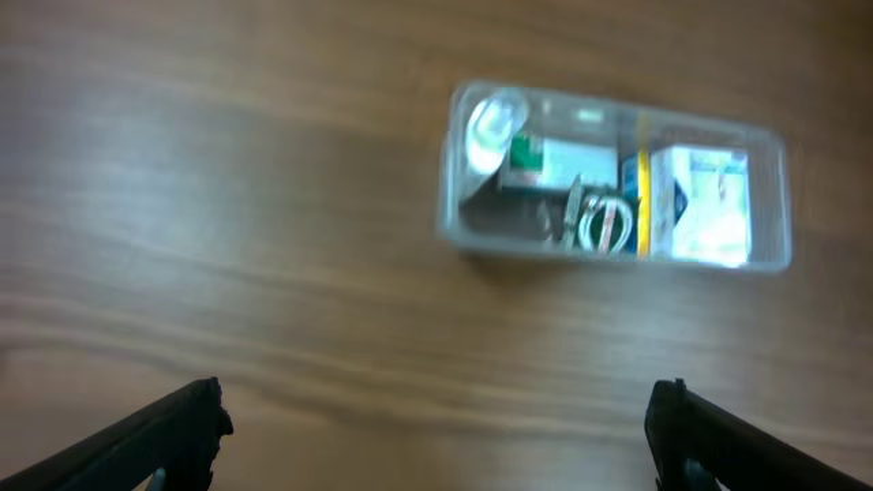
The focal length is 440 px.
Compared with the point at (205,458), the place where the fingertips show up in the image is higher.
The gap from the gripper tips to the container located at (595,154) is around 15.7 in.
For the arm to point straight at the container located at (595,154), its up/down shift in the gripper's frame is 1.5 in down.
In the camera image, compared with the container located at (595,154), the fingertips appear lower.
